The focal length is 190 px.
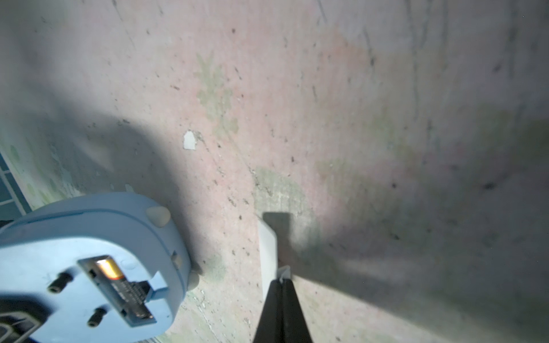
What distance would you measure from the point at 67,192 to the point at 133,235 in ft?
0.801

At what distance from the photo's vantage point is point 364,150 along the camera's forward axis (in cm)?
6.7

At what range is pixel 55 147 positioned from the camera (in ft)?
0.695

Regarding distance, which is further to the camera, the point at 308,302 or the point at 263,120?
the point at 308,302

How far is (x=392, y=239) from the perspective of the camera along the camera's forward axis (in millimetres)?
73

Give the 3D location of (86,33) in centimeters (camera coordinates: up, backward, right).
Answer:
(8.3, -11.9, -11.7)

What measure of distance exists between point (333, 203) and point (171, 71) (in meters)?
0.098

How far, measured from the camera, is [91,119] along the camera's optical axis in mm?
152

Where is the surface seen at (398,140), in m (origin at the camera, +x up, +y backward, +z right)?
(0.011, -0.062, 0.039)

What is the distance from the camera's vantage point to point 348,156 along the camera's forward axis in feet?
0.232

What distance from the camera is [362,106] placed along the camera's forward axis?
0.208ft

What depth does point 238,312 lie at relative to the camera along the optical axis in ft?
0.478

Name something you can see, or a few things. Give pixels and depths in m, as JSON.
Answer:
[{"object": "slim black cylindrical battery", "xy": [124, 287], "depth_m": 0.110}, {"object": "small thin white rectangular plate", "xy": [267, 252], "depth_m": 0.103}]

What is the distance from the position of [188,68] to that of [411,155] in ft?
0.325

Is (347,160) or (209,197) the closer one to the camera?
(347,160)

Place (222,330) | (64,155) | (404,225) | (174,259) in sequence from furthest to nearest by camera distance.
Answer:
(64,155) > (222,330) > (174,259) > (404,225)

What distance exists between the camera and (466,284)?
0.217 feet

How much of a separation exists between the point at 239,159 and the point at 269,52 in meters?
0.045
